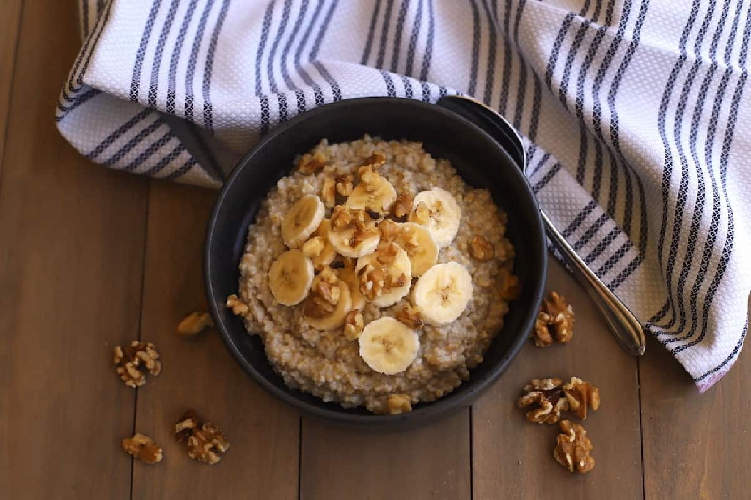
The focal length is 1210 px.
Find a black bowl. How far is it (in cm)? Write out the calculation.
Pixel: (438, 142)
Endpoints: (206, 256), (540, 217)
Apparent size = sqrt((540 - 206)**2 + (256 - 217)**2) = 336 px
Real size ~ 16.6 cm
Depth = focal length * real size / apparent size = 1210 * 16.6 / 336 = 59.8 cm
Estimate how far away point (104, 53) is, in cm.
59.3
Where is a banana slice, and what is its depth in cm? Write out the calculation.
Pixel: (384, 275)
Endpoints: (378, 305), (393, 243)
Apparent size = sqrt((393 - 378)**2 + (305 - 243)**2) = 64 px
Real size ~ 3.0 cm
Depth = focal length * real size / apparent size = 1210 * 3.0 / 64 = 56.7 cm
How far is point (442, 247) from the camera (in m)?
0.58
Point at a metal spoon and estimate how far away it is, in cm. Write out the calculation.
Pixel: (579, 268)
Endpoints: (458, 95), (641, 354)
Apparent size = sqrt((641 - 458)**2 + (354 - 95)**2) = 317 px
Real size ~ 16.1 cm
Depth = focal length * real size / apparent size = 1210 * 16.1 / 317 = 61.5 cm
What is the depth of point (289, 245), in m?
0.58
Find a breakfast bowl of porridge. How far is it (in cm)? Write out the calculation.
Pixel: (375, 262)
Endpoints: (213, 307), (537, 217)
Apparent size = sqrt((537 - 213)**2 + (307 - 217)**2) = 336 px
Real size ~ 16.2 cm
Depth = focal length * real size / apparent size = 1210 * 16.2 / 336 = 58.3 cm
